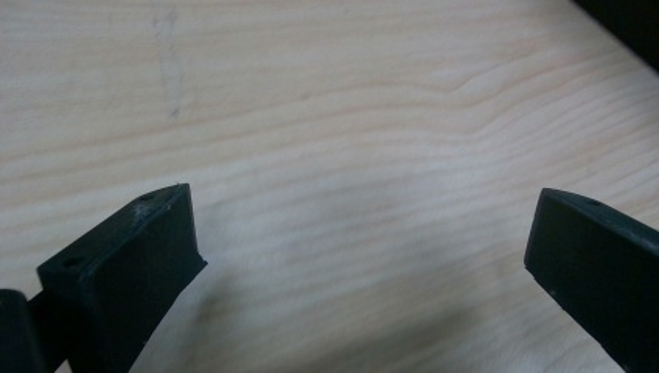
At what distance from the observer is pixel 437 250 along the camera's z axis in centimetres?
11.5

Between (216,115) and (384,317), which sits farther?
(216,115)

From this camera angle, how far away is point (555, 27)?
0.190m

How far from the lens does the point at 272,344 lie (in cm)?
9.7

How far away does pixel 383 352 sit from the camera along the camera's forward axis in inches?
3.85

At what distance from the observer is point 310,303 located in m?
0.103

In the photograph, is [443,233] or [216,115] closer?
[443,233]

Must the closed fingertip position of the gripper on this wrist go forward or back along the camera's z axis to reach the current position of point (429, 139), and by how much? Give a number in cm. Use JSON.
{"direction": "forward", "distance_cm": 2.7}

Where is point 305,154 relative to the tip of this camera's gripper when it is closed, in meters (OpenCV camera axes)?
(-0.019, -0.020, 0.019)

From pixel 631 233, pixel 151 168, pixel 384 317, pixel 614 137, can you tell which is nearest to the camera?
pixel 631 233

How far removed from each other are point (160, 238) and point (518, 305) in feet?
0.349

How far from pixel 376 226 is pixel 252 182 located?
0.048m

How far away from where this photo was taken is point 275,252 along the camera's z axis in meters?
0.111

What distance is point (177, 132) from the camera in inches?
5.25

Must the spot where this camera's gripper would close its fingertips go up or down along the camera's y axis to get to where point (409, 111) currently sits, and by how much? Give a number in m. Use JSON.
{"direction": "up", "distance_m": 0.041}

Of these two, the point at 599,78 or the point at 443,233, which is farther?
the point at 599,78

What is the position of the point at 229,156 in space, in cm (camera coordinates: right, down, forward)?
(-3.8, -1.2, 12.9)

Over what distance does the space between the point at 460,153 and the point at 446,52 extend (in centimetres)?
6.5

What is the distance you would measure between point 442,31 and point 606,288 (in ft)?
0.500

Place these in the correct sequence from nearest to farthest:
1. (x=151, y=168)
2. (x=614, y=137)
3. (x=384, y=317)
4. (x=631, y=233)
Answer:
(x=631, y=233), (x=384, y=317), (x=151, y=168), (x=614, y=137)

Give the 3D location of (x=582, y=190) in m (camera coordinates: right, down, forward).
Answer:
(0.100, 0.001, 0.132)

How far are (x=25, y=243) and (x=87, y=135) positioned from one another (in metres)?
0.044

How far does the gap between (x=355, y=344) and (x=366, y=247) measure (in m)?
0.030

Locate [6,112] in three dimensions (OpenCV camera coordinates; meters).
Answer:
(-0.128, -0.029, 0.133)

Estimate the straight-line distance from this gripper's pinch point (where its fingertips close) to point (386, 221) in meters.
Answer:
0.013

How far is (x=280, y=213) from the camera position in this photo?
4.66 inches

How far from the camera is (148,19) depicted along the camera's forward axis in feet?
0.554
